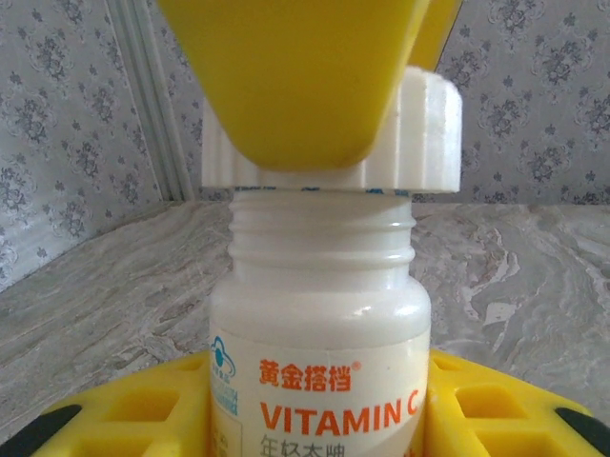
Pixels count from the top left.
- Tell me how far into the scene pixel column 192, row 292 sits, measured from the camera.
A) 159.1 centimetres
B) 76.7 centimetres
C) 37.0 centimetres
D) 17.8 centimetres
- C) 37.0 centimetres
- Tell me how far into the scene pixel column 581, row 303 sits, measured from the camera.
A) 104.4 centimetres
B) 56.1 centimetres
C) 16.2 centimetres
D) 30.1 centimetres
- D) 30.1 centimetres
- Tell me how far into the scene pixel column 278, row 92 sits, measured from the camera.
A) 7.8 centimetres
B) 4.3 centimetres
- B) 4.3 centimetres
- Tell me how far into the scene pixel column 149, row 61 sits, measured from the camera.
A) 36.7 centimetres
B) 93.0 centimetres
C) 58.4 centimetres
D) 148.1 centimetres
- C) 58.4 centimetres
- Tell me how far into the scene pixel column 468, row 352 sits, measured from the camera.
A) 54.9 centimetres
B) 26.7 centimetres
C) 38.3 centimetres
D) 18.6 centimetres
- B) 26.7 centimetres
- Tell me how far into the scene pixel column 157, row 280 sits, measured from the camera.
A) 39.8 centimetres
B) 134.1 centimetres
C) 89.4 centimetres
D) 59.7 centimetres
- A) 39.8 centimetres
